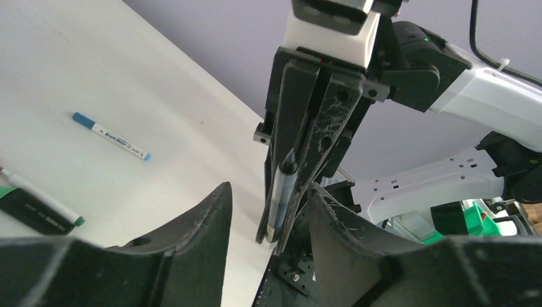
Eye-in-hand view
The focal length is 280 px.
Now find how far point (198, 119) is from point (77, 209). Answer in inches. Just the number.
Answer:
11.0
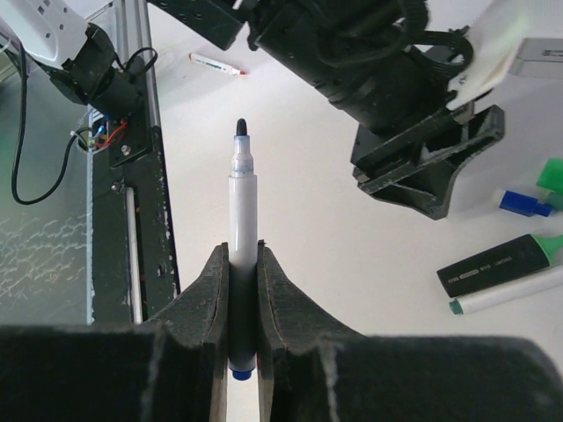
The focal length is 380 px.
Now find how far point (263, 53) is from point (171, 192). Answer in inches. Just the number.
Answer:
8.7
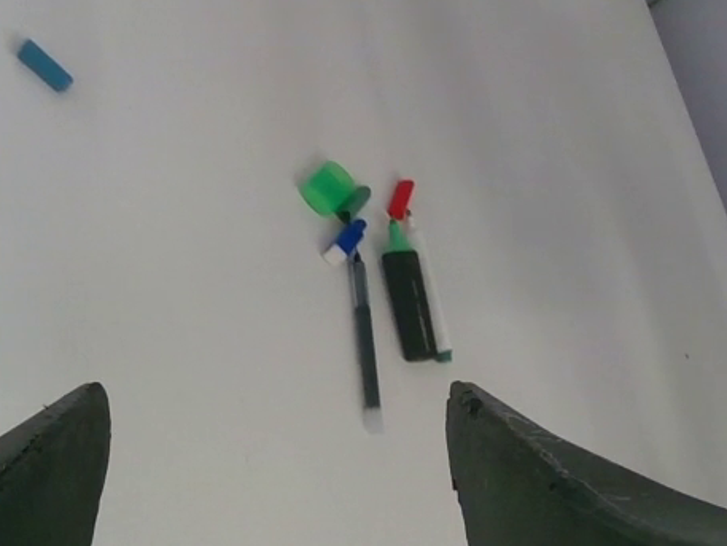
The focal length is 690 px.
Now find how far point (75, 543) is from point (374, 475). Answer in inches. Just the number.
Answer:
11.6
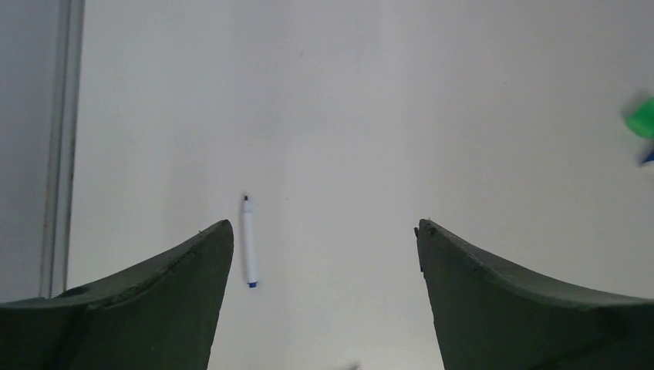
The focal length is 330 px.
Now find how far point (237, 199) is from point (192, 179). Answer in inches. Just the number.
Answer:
2.0
